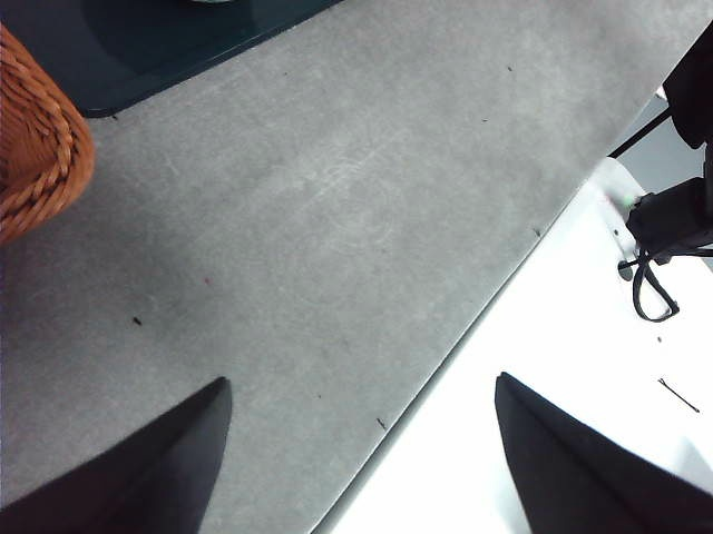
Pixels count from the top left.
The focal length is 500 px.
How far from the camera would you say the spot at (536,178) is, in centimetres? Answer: Estimated at 45.2 cm.
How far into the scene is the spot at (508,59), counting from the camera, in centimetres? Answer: That's 48.0 cm.
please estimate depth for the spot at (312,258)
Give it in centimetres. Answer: I'd estimate 33.4 cm.
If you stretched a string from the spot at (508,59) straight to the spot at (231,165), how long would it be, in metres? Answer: Just about 0.300 m.
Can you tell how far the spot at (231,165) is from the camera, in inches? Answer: About 12.8 in.
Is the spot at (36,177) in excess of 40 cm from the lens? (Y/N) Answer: N
